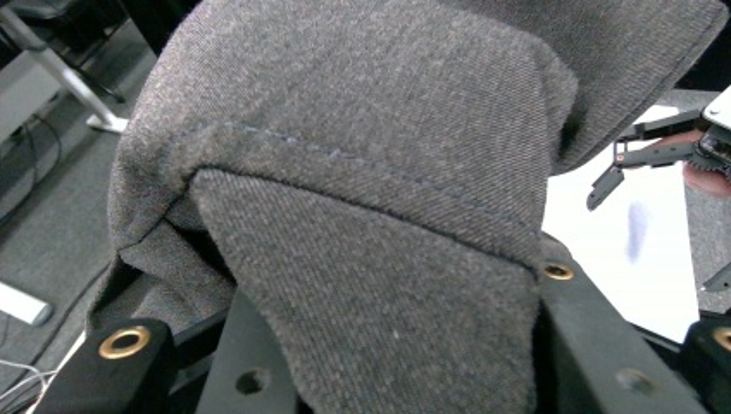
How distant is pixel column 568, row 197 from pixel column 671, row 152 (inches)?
~5.6 in

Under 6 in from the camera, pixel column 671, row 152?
No

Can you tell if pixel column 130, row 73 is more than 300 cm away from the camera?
No

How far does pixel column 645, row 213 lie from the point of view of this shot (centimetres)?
~39.5 cm

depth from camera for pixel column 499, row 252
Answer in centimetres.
~6.1 cm

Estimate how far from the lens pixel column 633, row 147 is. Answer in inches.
~12.0 in

